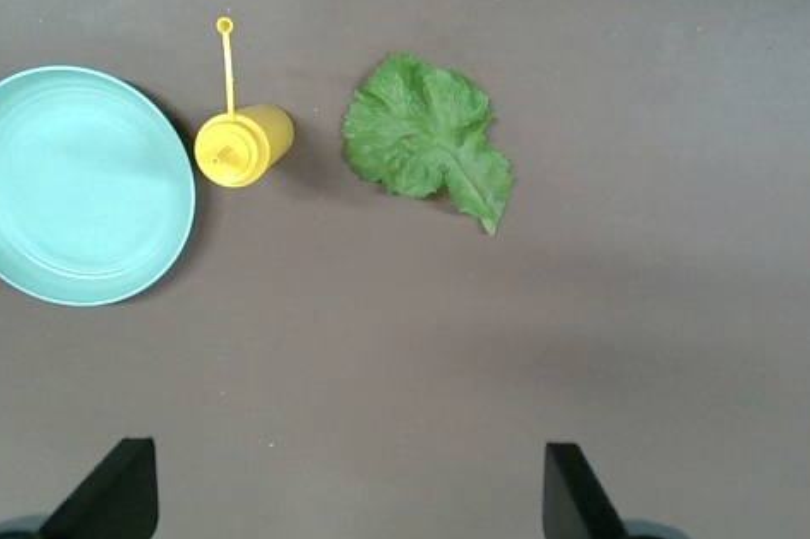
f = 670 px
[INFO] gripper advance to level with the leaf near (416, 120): 38.1 centimetres
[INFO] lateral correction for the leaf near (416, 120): Right by 2.8 centimetres
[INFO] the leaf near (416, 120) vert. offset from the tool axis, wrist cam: Up by 9.3 centimetres
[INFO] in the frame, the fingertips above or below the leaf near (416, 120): Below
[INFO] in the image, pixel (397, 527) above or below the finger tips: Below
